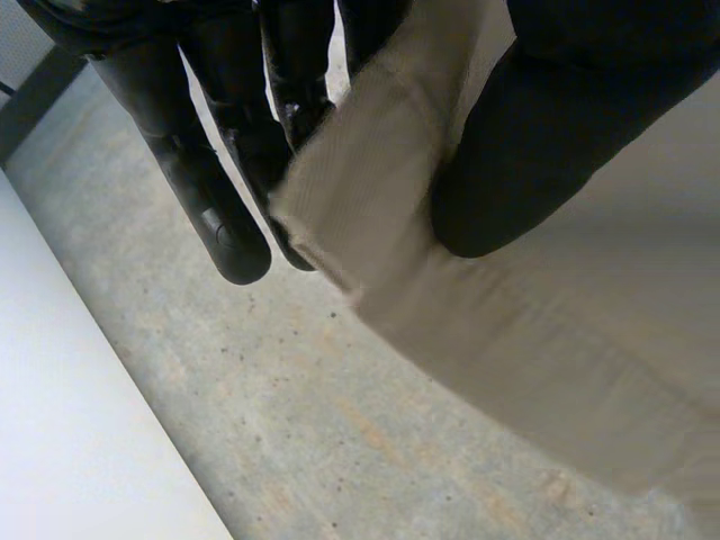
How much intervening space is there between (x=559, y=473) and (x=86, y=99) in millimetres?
1246

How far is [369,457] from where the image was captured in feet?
1.730

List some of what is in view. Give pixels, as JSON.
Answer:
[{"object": "shorts", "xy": [563, 325]}]

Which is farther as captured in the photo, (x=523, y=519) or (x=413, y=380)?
(x=413, y=380)

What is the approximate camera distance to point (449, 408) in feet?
1.669

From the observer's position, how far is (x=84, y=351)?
68.2 centimetres

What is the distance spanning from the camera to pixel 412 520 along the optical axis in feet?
1.593

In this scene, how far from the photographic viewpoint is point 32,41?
3.469 feet

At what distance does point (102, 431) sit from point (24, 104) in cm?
98.2

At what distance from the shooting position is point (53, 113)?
1110mm

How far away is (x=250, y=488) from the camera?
1.891 feet

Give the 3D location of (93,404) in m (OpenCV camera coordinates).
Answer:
(-0.359, 0.176, 0.588)

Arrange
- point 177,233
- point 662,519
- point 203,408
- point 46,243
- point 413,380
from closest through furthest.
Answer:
point 662,519, point 413,380, point 203,408, point 177,233, point 46,243

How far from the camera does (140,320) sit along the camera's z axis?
75.7cm

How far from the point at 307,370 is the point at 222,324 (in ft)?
0.575

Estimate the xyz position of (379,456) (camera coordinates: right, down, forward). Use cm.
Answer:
(2.2, 21.7, 52.3)

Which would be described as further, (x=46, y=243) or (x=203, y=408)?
(x=46, y=243)

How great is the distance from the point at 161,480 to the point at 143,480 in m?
0.030
